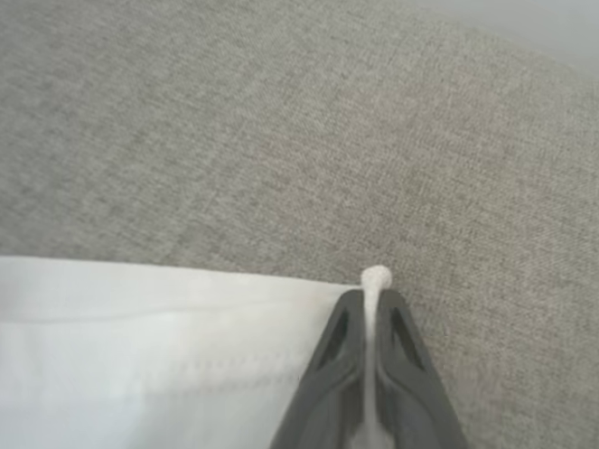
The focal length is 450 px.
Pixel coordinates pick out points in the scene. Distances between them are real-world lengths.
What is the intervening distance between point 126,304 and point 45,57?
68mm

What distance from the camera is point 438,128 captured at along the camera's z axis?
11.5 cm

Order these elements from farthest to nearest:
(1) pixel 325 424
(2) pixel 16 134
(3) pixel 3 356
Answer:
(2) pixel 16 134 > (3) pixel 3 356 > (1) pixel 325 424

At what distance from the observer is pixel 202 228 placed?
0.325 ft

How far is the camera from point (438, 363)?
0.09 meters

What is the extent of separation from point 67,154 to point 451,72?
99 mm

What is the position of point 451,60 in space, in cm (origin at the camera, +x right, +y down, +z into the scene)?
(4.5, -4.9, 12.8)

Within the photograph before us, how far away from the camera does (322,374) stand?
74mm

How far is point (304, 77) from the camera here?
0.12m

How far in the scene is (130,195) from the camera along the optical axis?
4.02 inches

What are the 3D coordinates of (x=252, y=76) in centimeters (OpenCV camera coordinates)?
(-1.1, -3.7, 12.0)

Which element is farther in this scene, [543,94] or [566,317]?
[543,94]

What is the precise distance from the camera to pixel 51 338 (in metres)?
0.09

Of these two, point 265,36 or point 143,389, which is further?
point 265,36

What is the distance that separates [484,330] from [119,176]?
0.280 ft

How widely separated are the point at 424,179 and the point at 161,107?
0.06m

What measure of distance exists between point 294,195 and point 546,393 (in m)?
0.07

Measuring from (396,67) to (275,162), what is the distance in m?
0.05

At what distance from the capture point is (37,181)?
10.3cm

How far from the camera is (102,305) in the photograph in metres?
0.09

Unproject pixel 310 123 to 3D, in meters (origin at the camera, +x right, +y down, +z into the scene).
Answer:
(0.003, -0.025, 0.113)

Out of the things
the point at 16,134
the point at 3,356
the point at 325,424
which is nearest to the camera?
the point at 325,424
